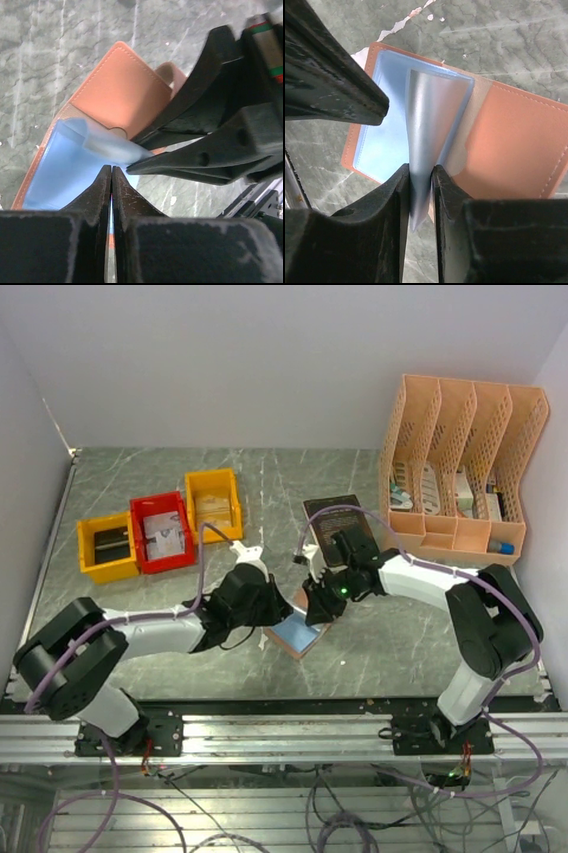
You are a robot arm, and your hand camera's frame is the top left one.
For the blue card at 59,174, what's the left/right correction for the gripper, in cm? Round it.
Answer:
left by 4 cm
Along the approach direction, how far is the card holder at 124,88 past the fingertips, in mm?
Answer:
approx. 67 mm
